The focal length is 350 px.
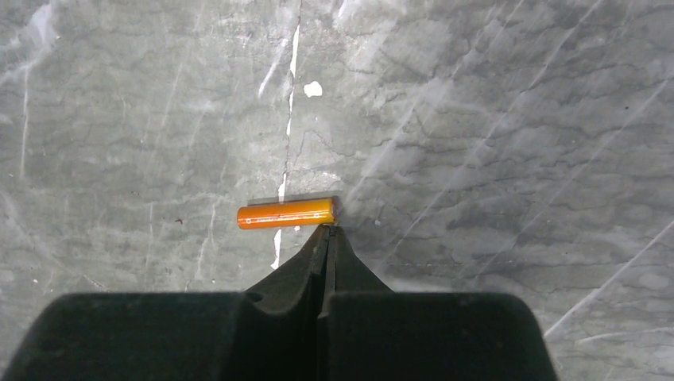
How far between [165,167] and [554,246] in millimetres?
171

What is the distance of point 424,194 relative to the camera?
5.48 inches

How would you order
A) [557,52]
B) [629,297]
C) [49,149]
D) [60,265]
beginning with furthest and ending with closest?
[60,265]
[49,149]
[629,297]
[557,52]

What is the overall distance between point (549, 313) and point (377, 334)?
14.9 cm

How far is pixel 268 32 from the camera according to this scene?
129 millimetres

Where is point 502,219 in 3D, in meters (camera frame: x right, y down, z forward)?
(0.063, 0.012, 0.136)

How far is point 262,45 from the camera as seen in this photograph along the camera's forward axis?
131mm

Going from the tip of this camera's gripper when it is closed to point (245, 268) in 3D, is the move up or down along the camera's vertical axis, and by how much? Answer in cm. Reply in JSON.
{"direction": "down", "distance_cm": 2.1}

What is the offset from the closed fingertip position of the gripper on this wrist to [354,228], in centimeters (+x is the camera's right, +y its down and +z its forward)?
(1.0, -0.2, 0.1)

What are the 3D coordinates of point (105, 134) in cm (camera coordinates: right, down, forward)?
(-11.1, -2.5, 15.9)

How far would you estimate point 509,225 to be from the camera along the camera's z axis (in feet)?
0.449

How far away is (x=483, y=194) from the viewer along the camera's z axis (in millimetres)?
135

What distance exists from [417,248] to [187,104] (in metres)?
0.115

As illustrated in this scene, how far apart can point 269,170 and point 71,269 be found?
5.62 inches

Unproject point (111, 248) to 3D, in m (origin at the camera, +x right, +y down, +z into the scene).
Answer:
(-0.124, 0.032, 0.183)

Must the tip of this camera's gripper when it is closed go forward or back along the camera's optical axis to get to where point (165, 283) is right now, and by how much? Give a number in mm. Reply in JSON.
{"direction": "forward", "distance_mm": 35}

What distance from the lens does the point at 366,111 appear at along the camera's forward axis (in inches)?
5.21

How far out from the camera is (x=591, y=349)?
14.9 cm

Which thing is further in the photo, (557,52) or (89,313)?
(557,52)

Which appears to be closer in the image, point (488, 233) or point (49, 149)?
point (488, 233)

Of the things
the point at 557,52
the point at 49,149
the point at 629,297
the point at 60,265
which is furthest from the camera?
the point at 60,265

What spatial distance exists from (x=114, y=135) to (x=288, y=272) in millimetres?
122

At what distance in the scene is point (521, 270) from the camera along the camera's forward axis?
0.467 ft

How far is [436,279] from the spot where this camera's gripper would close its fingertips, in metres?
0.052

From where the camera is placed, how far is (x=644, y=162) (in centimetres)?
12.0

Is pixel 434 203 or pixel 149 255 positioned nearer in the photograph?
pixel 434 203

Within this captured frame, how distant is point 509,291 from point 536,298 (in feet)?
0.037
